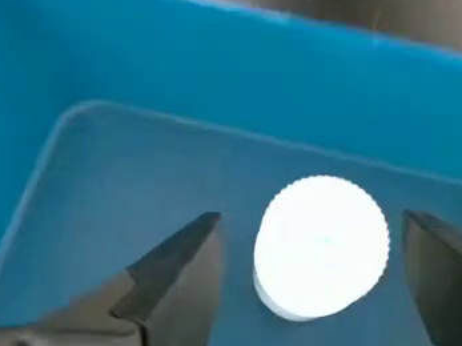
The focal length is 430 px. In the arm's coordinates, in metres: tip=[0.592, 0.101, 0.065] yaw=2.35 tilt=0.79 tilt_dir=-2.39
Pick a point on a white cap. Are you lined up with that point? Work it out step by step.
White cap: pixel (321, 246)
Where the gripper would land if lowered straight down: (322, 232)
Offset right in the picture ≈ -0.001 m
Offset up in the picture ≈ -0.007 m
Picture right, in the arm's axes = (cos(yaw), sin(yaw)) = (cos(2.35), sin(2.35)) = (-0.703, 0.711)
Picture up, in the arm's axes = (-sin(yaw), cos(yaw)) = (-0.711, -0.703)
Move = offset right · picture right + offset up · picture up = -0.001 · (-0.703, 0.711) + (-0.007) · (-0.711, -0.703) = (0.006, 0.004) m
Target = tip + move = (0.592, 0.101) + (0.006, 0.004) = (0.598, 0.105) m
Distance to move = √(0.006² + 0.004²) = 0.007 m
Lined up (within 0.02 m)? 0.007 < 0.02, so yes
